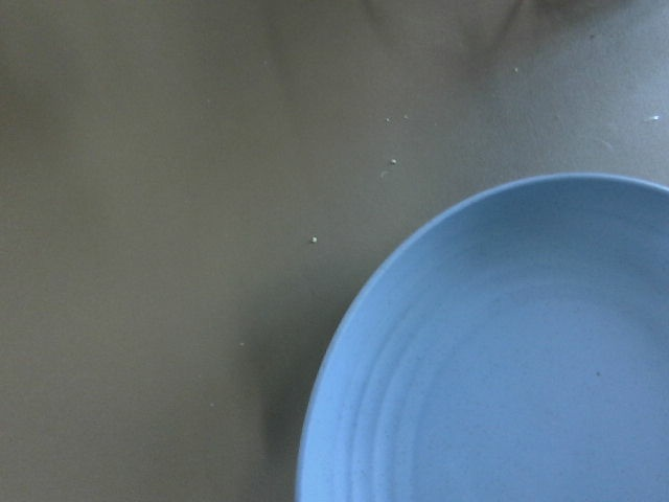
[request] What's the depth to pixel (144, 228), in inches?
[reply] 7.4
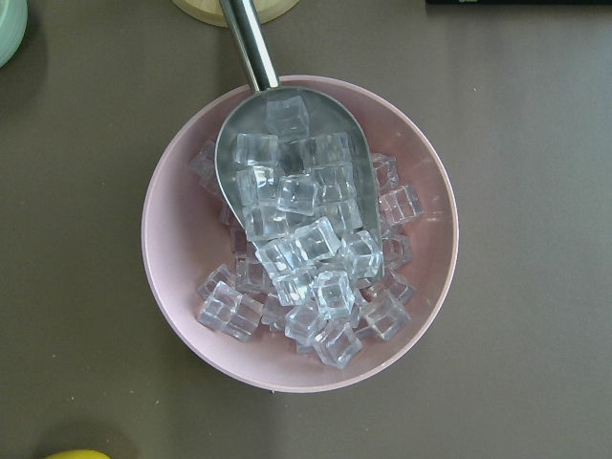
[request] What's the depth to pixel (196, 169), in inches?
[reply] 12.4
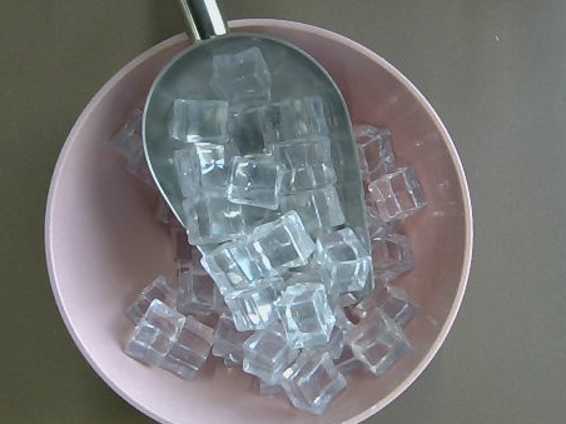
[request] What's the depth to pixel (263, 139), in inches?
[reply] 11.2
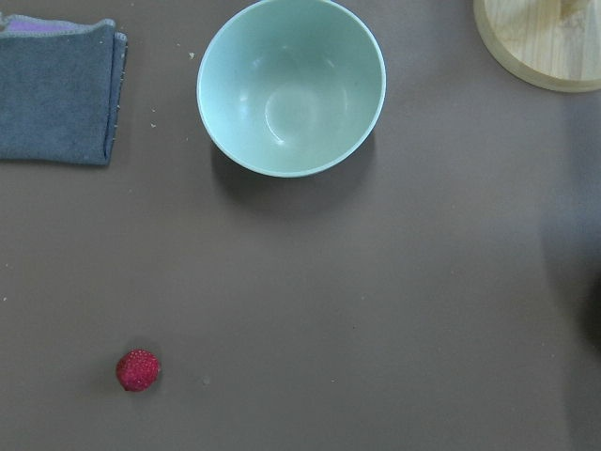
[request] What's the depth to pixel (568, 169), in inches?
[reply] 13.2
